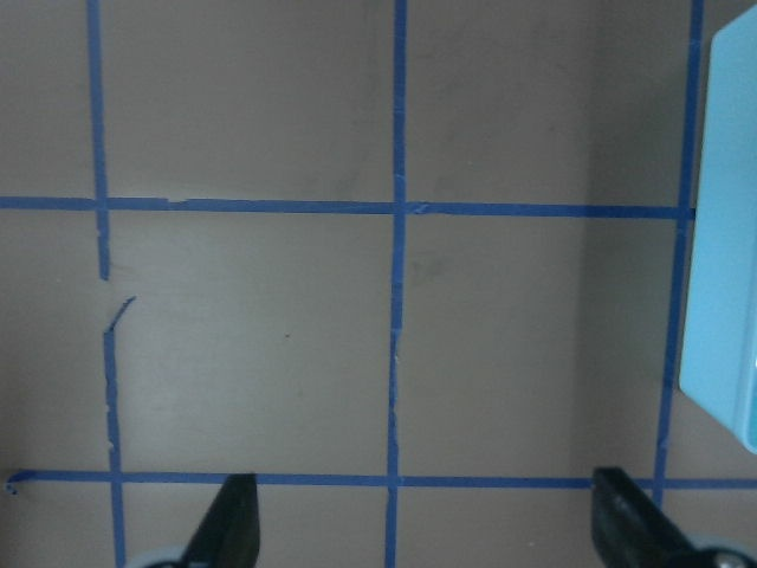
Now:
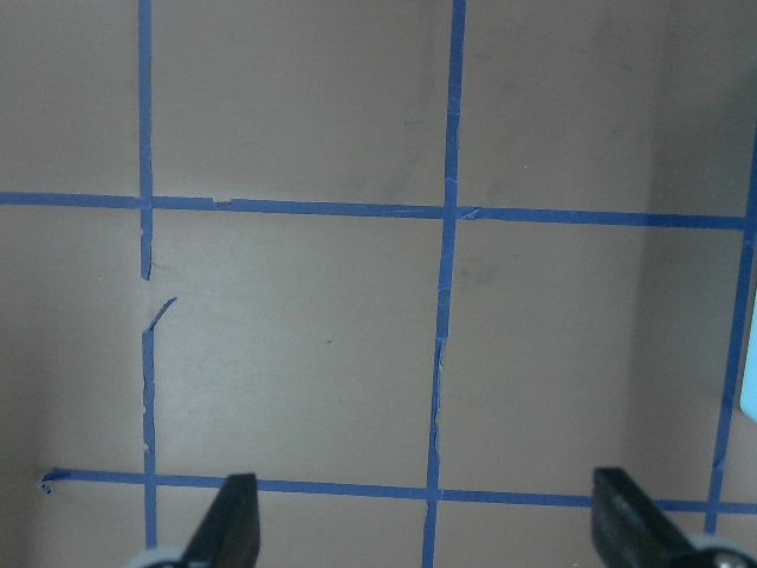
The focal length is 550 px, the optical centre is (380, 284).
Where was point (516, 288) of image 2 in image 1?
[465, 279]
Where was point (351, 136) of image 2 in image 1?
[302, 136]
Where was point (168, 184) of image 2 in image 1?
[123, 185]
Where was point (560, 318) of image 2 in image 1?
[507, 307]
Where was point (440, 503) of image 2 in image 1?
[401, 489]
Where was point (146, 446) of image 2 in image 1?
[110, 444]
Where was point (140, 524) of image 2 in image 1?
[106, 522]
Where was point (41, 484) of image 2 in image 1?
[7, 485]
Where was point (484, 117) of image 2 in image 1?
[429, 116]
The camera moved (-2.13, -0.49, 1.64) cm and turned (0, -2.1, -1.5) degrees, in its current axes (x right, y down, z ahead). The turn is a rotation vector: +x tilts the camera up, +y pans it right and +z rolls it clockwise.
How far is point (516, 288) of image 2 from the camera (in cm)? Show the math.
Same point in image 1: (465, 279)
Lens distortion: small
With the camera's turn undone = (465, 279) rotated by (0, 2.1, 1.5) degrees = (486, 281)
Disparity in x = 486 − 516 = -30 px
Pixels from centre = 486 − 380 = 106 px
Depth = (focal length × move right − pixels from centre × move ahead) ÷ disparity = (550 × (-2.13) − 106 × 1.64) ÷ (-30) = (-1171.5 − 173.84) ÷ (-30) = -1345.34 ÷ (-30) = 44.8 cm
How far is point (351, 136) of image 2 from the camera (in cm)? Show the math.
Same point in image 1: (302, 136)
Lens distortion: small
With the camera's turn undone = (302, 136) rotated by (0, 2.1, 1.5) degrees = (326, 135)
Disparity in x = 326 − 351 = -25 px
Pixels from centre = 326 − 380 = -54 px
Depth = (focal length × move right − pixels from centre × move ahead) ÷ disparity = (550 × (-2.13) − (-54) × 1.64) ÷ (-25) = (-1171.5 − (-88.56)) ÷ (-25) = -1082.94 ÷ (-25) = 43.3 cm
